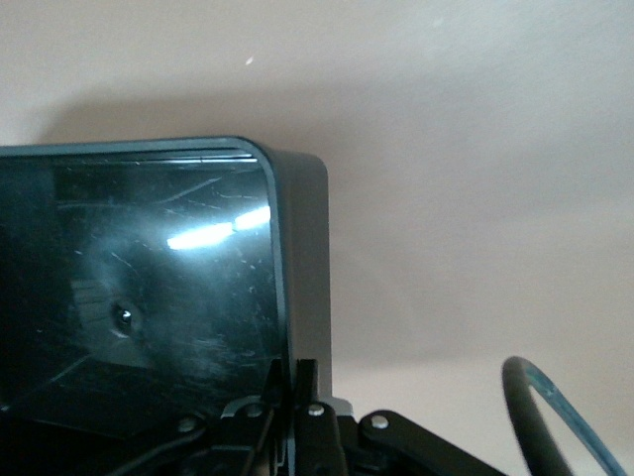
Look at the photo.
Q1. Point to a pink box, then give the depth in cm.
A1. This photo doesn't show any pink box.

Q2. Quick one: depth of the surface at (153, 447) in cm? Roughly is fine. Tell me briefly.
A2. The surface at (153, 447) sits 10 cm from the camera.

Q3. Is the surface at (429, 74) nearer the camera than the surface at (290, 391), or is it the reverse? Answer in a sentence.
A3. In this photo, of the surface at (429, 74) and the surface at (290, 391), the one closer to the camera is the surface at (290, 391).

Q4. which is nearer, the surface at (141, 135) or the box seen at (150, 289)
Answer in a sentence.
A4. Of the two, the surface at (141, 135) and the box seen at (150, 289), the one nearest the camera is the box seen at (150, 289).

